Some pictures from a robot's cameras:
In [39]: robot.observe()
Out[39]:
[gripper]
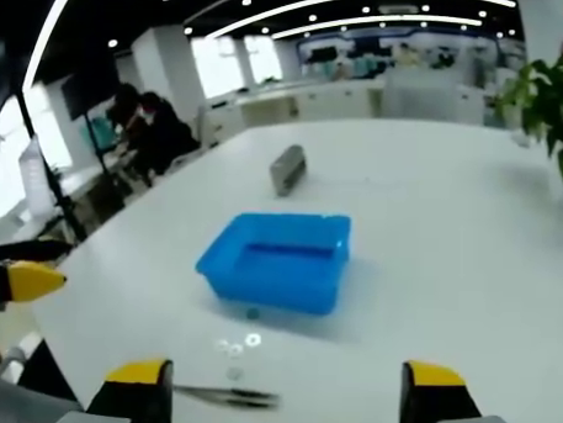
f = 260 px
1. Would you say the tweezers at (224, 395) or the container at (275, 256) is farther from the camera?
the container
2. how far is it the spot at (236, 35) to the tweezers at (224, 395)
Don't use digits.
six hundred thirty centimetres
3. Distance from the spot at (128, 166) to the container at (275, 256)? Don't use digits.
two hundred twenty-four centimetres
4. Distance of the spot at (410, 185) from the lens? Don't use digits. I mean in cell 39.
forty-seven centimetres
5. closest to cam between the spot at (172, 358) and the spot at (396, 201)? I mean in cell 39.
the spot at (172, 358)
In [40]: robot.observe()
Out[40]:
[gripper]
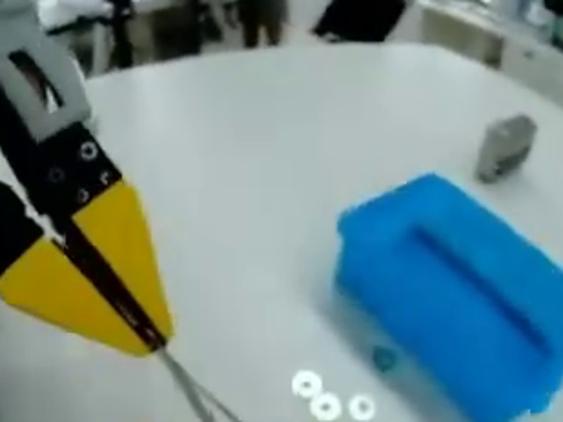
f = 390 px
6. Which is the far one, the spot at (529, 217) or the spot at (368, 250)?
the spot at (529, 217)
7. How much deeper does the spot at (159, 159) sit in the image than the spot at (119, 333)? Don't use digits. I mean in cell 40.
thirty centimetres
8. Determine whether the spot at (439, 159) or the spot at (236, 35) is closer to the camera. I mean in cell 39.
the spot at (439, 159)
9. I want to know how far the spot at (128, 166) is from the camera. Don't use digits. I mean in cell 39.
two hundred seven centimetres
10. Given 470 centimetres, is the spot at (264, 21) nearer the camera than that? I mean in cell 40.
yes
